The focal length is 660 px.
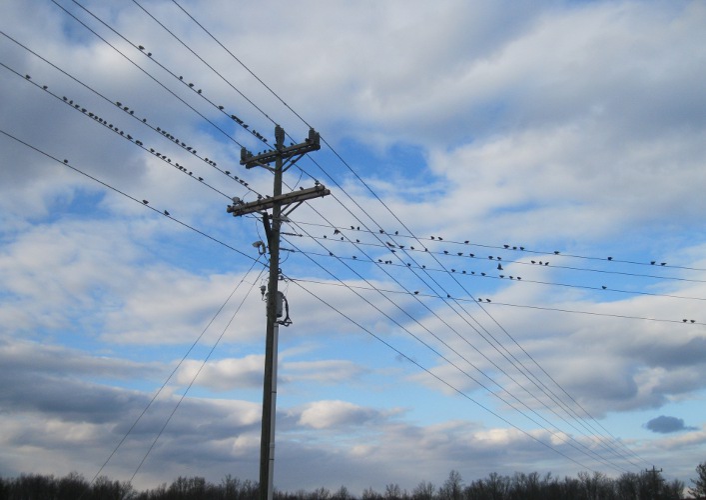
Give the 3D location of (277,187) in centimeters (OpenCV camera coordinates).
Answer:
(-210, -173, 1820)

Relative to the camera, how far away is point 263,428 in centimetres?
1544

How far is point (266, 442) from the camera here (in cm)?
1538

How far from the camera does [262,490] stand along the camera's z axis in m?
15.1

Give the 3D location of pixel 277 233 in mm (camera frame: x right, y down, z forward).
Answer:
(-2026, -440, 17531)

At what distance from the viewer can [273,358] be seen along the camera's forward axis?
52.9 feet

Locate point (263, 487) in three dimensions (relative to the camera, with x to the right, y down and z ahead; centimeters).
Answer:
(-207, 546, 1511)

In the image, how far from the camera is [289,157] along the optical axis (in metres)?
18.7

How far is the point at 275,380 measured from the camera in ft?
52.6

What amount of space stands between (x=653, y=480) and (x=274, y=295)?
7772cm

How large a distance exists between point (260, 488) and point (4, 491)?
5569 cm

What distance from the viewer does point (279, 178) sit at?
18.4 meters

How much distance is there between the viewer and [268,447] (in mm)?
15383

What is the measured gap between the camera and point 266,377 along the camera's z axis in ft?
52.3
